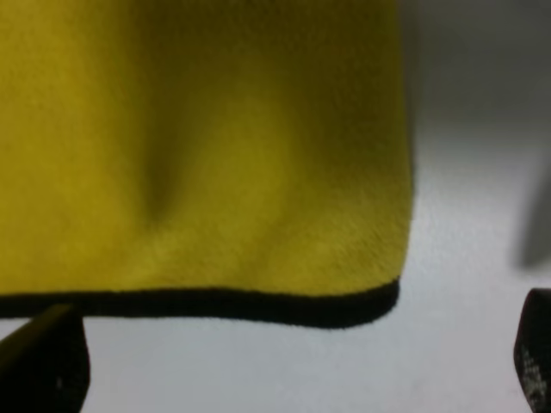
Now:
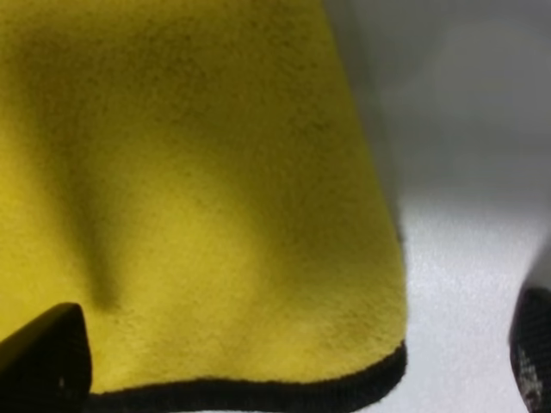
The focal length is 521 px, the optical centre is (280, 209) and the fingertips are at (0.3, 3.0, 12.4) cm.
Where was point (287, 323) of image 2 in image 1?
[306, 242]
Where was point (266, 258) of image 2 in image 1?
[298, 183]
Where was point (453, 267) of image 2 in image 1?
[452, 222]
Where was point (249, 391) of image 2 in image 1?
[258, 303]
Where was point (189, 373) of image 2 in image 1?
[205, 282]
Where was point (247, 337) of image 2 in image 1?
[265, 253]
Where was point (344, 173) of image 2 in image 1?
[383, 116]
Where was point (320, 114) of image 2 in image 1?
[374, 59]
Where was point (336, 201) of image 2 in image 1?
[370, 139]
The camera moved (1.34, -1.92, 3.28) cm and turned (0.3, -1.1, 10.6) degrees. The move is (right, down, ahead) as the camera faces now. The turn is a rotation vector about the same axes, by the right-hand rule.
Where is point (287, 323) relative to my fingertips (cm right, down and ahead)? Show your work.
In image 1: (306, 242)
Lens distortion: small
Without the rotation = (306, 242) rotated by (-0.3, 1.1, -10.6) degrees = (322, 238)
Shift in y = 238 − 323 = -85 px
Pixels from centre = 238 − 209 = 29 px
Depth = (focal length × move down − pixels from centre × move ahead) ÷ shift = (521 × (-1.92) − 29 × 3.28) ÷ (-85) = (-1000.32 − 95.12) ÷ (-85) = -1095.44 ÷ (-85) = 12.9 cm
Right of the camera = (x − centre x) × depth ÷ focal length = (287 − 280) × 12.9 ÷ 521 = 0.2 cm
Down from the camera = (y − centre y) × depth ÷ focal length = (323 − 209) × 12.9 ÷ 521 = 2.8 cm
Offset = (right, down, depth) − fingertips = (0.2, 2.8, 12.9) − (0.3, 3.0, 12.4) = (-0.1, -0.2, 0.5) cm
Between the fingers? maybe
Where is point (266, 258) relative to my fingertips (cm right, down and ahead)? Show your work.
In image 1: (298, 183)
Lens distortion: small
Without the rotation = (298, 183) rotated by (-0.3, 1.1, -10.6) degrees = (303, 182)
Shift in y = 182 − 258 = -76 px
Pixels from centre = 182 − 209 = -27 px
Depth = (focal length × move down − pixels from centre × move ahead) ÷ shift = (521 × (-1.92) − (-27) × 3.28) ÷ (-76) = (-1000.32 − (-88.56)) ÷ (-76) = -911.76 ÷ (-76) = 12.0 cm
Right of the camera = (x − centre x) × depth ÷ focal length = (266 − 280) × 12.0 ÷ 521 = -0.3 cm
Down from the camera = (y − centre y) × depth ÷ focal length = (258 − 209) × 12.0 ÷ 521 = 1.1 cm
Offset = (right, down, depth) − fingertips = (-0.3, 1.1, 12.0) − (0.3, 3.0, 12.4) = (-0.6, -1.9, -0.4) cm
Between the fingers? no
